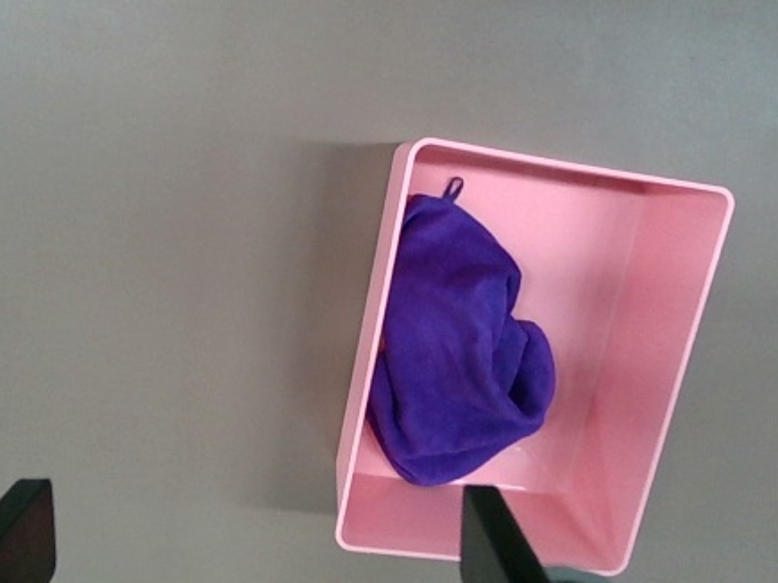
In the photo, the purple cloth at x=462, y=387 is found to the right of the gripper.
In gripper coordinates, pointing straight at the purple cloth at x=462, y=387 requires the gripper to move down.
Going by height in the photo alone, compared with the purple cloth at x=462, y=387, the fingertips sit lower.
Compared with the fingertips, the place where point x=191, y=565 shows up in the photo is lower.
